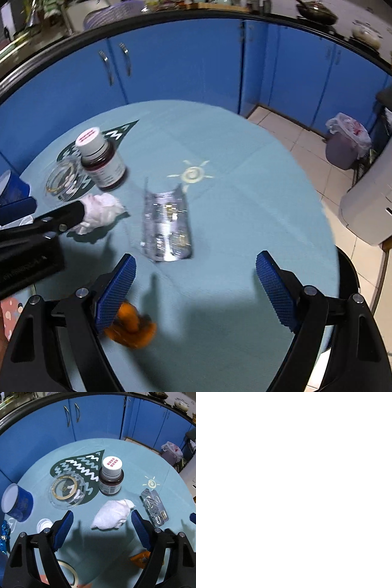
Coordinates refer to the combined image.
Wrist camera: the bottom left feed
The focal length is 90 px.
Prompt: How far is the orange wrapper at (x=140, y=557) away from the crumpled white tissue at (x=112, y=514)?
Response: It comes to 0.093 m.

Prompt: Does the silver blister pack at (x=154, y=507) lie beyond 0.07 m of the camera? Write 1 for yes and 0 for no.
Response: 1

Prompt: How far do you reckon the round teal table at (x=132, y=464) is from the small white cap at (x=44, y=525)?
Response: Somewhere around 0.249 m.

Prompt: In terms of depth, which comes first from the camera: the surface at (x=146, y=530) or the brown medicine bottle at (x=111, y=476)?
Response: That's the surface at (x=146, y=530).

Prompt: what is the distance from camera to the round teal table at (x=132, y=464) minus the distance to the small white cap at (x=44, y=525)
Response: The round teal table at (x=132, y=464) is farther by 0.074 m.

